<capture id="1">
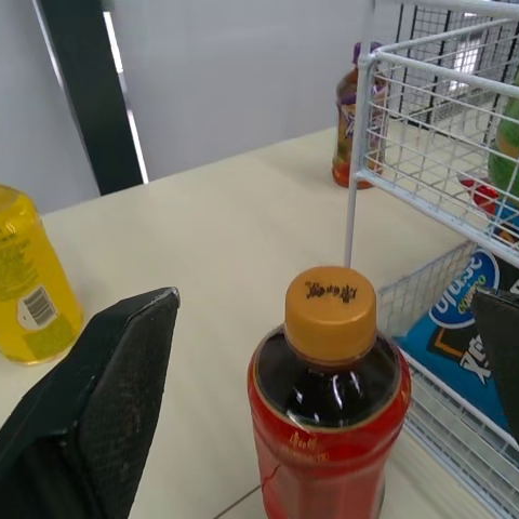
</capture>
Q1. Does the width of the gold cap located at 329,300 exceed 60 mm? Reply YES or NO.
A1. NO.

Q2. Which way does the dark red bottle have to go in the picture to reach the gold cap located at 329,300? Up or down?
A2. Up.

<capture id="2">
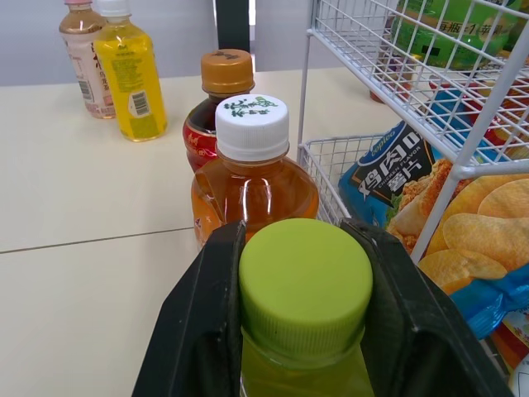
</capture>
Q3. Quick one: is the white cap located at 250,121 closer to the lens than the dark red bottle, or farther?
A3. Closer.

